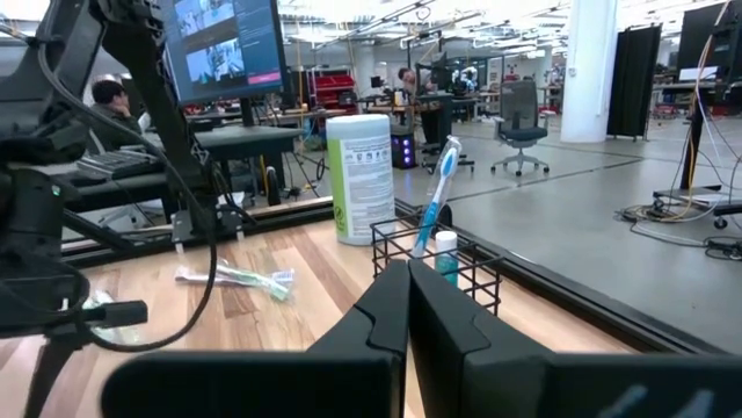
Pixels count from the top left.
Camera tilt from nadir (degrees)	71
